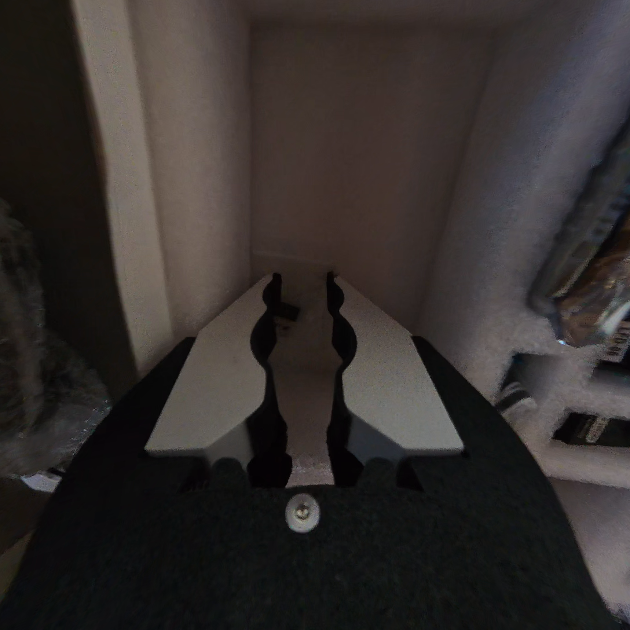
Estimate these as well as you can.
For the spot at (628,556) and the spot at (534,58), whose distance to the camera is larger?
The spot at (628,556)

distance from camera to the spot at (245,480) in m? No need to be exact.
Around 0.06m

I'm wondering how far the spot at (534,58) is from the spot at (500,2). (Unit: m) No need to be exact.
Around 0.02m

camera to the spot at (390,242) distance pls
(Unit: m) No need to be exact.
Around 0.15m

